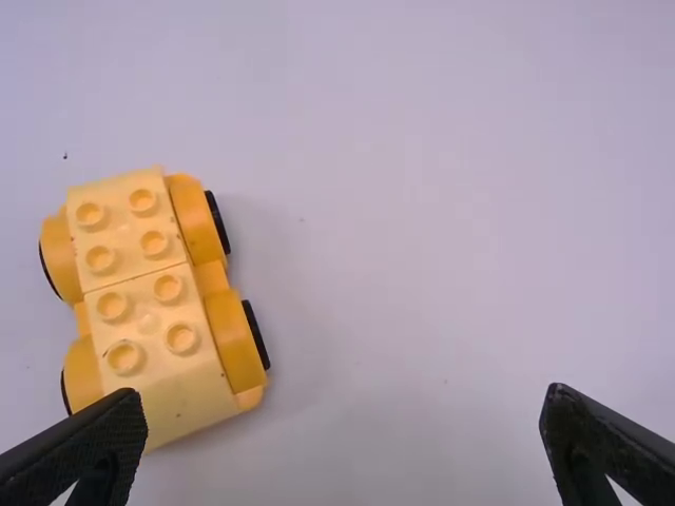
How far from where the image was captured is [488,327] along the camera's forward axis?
0.583 ft

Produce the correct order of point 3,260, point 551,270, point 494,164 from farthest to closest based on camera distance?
1. point 494,164
2. point 551,270
3. point 3,260

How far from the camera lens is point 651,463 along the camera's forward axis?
0.203ft

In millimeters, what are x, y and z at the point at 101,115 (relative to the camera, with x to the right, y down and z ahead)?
(-112, -67, 194)

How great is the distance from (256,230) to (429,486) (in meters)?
0.122

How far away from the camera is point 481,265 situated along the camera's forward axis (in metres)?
0.189

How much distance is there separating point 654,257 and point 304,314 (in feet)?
0.578

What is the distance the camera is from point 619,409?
6.72 inches

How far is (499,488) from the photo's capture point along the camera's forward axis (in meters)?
0.153

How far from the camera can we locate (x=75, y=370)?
120 mm

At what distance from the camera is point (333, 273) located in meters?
0.178

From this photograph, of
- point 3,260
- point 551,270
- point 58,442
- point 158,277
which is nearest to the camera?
point 58,442

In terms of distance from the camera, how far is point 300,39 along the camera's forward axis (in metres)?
0.230

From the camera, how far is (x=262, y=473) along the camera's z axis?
0.145 metres

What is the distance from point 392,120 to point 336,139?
33 millimetres

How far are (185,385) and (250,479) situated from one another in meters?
0.049

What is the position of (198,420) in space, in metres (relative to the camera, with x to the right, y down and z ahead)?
(-0.043, 0.050, 0.127)

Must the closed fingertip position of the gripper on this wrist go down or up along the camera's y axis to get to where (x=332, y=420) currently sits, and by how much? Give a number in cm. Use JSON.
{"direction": "down", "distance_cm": 2.6}

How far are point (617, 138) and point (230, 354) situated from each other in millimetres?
239

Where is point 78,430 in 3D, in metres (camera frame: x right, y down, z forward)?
(-0.046, 0.031, 0.073)

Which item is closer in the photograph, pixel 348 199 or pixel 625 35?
pixel 348 199

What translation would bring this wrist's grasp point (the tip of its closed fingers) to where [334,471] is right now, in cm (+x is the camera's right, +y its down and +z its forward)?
(-0.2, 4.2, 5.3)

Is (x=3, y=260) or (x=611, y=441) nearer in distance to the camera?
(x=611, y=441)

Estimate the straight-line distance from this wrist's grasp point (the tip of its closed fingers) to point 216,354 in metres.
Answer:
0.047

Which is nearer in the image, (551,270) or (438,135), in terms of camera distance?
(551,270)

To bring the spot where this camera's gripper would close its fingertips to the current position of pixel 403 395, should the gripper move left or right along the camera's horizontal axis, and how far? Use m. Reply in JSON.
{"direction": "right", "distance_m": 0.025}

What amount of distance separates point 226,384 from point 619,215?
20.8 cm
